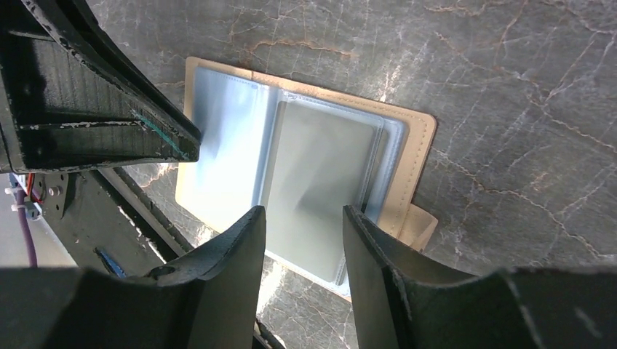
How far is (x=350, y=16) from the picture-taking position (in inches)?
5.78

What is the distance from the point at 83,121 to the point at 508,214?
0.198 m

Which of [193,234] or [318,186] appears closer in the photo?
[318,186]

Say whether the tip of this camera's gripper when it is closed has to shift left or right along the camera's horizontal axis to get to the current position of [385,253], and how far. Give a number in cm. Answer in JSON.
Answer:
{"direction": "right", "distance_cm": 2.3}

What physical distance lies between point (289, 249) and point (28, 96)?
145 mm

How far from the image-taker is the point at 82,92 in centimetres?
14.8

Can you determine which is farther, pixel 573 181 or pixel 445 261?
pixel 445 261

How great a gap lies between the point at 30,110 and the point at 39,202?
286 millimetres

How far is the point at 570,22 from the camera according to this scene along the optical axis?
0.108 m

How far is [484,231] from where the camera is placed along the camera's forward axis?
0.434 feet

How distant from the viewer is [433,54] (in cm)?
13.2

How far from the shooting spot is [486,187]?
0.130 m

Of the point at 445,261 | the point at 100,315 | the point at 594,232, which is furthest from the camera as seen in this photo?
the point at 445,261

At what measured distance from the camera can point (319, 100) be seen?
0.521ft

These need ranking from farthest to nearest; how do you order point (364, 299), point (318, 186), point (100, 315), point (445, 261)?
point (318, 186), point (445, 261), point (364, 299), point (100, 315)

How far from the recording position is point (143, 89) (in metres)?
0.170

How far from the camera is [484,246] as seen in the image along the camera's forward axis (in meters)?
0.133

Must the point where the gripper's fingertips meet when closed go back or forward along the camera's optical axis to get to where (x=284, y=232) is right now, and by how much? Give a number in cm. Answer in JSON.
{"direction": "forward", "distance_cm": 3.2}

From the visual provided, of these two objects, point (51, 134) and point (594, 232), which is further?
point (51, 134)

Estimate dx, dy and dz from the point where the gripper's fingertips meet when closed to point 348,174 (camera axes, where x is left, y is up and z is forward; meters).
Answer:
(-0.022, 0.018, 0.006)

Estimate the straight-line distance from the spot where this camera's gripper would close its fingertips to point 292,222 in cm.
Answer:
3.0

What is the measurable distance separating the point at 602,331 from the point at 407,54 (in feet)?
0.420

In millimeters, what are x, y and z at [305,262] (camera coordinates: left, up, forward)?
(1, -49, 178)

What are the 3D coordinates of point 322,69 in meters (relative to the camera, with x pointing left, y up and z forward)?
(-0.008, 0.054, 0.159)

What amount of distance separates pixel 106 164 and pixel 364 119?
0.447ft

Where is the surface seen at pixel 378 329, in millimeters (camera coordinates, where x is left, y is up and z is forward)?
(-18, -38, 77)

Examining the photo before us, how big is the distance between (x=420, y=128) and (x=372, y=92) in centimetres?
2.8
